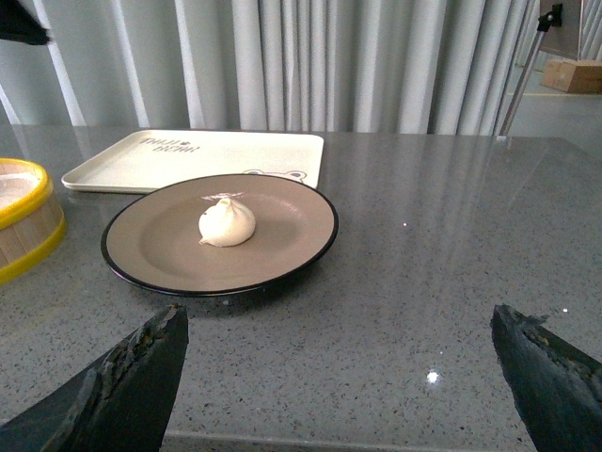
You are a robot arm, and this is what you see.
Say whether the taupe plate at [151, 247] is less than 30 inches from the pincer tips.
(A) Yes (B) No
A
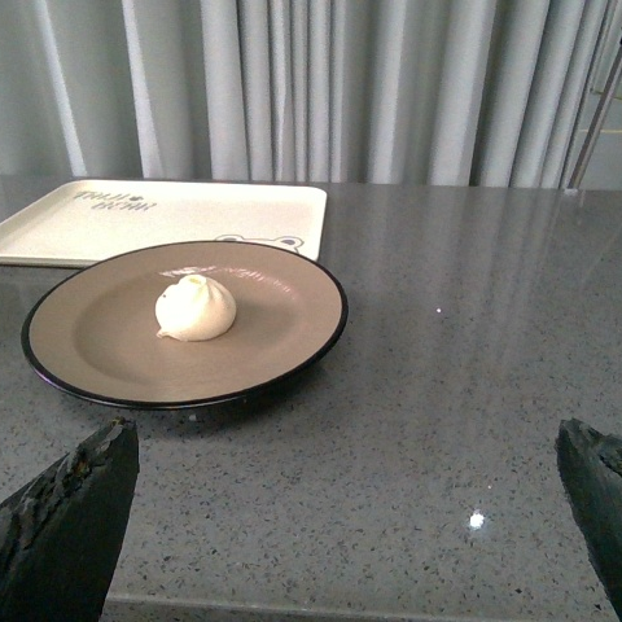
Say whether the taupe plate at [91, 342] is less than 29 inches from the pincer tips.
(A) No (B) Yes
B
